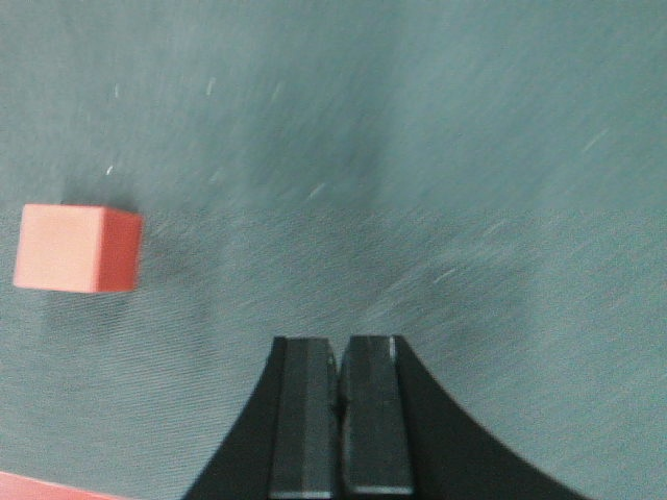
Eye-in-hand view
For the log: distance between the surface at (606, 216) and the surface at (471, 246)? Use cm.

Straight-line distance, the surface at (606, 216) to the surface at (471, 246): 5.8cm.

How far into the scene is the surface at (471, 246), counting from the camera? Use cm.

From where the picture was taken, the surface at (471, 246) is about 22.9cm away.

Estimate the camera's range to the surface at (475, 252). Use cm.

The surface at (475, 252) sits 22.8cm from the camera.

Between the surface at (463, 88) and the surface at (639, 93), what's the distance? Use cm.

From the surface at (463, 88) to the surface at (639, 93) it is 7.5cm.

